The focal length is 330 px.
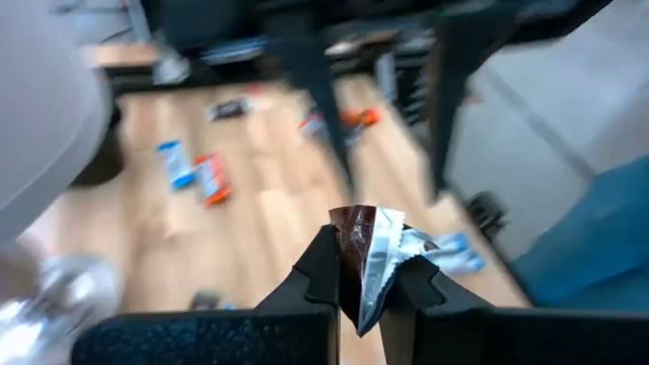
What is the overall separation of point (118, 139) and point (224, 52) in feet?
1.31

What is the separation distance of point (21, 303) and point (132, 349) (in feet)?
1.23

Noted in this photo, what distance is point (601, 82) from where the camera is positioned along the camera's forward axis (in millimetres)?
2766

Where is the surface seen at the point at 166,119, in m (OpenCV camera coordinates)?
(-0.287, -0.119, 0.584)

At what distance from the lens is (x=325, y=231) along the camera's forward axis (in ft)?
0.34

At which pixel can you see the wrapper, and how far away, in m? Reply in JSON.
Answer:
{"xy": [357, 273], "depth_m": 0.081}

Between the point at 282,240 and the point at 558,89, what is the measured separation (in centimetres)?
298.2

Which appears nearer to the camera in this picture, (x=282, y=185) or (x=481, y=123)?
(x=282, y=185)

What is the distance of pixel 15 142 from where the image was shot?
0.431ft

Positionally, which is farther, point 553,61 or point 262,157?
point 553,61

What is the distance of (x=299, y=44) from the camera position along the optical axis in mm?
130

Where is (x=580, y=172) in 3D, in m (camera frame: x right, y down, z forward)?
(1.571, -0.080, 2.015)

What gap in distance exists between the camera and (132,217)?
45.4cm

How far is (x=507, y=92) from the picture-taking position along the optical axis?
8.054ft

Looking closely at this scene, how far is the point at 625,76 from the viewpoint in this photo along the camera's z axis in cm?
288.8

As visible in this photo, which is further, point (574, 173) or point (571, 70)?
point (571, 70)

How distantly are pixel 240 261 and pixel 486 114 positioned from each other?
225.0 cm

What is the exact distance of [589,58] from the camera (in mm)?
3018
